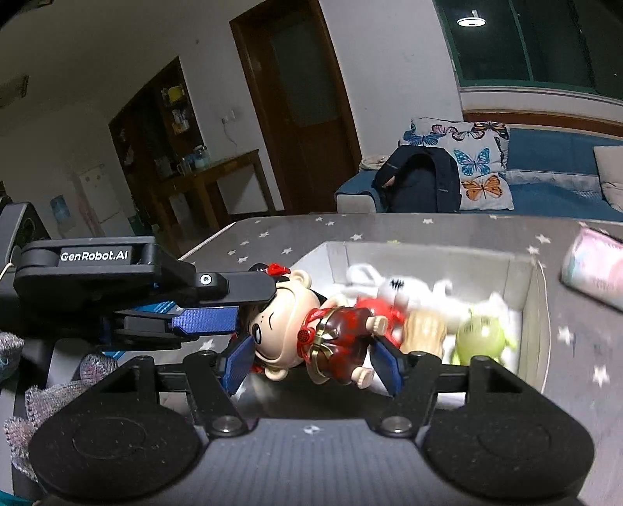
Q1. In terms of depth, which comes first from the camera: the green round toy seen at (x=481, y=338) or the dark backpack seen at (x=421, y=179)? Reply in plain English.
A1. Comparing the green round toy seen at (x=481, y=338) with the dark backpack seen at (x=421, y=179), the nearer to the camera is the green round toy.

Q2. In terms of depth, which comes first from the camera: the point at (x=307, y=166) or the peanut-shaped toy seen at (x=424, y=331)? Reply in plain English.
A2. Comparing the point at (x=307, y=166) with the peanut-shaped toy seen at (x=424, y=331), the nearer to the camera is the peanut-shaped toy seen at (x=424, y=331).

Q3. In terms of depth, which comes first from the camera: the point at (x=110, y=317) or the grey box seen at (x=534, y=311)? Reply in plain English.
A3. Comparing the point at (x=110, y=317) with the grey box seen at (x=534, y=311), the nearer to the camera is the point at (x=110, y=317).

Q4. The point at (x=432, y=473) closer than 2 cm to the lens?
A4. no

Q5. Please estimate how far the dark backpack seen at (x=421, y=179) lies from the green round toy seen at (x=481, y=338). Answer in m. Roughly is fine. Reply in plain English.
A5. The vector from the dark backpack seen at (x=421, y=179) to the green round toy seen at (x=481, y=338) has a length of 1.17 m.

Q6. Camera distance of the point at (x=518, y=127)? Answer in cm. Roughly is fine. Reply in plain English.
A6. From where the picture was taken, the point at (x=518, y=127) is about 129 cm away.

